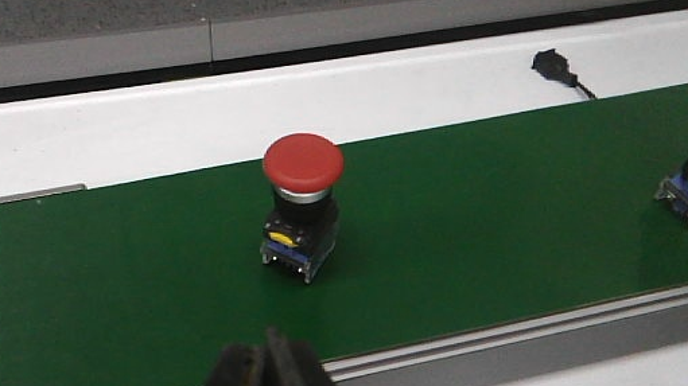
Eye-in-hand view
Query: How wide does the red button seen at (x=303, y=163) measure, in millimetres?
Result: Approximately 36 mm.
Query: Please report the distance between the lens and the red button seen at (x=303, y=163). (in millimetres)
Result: Approximately 301 mm.
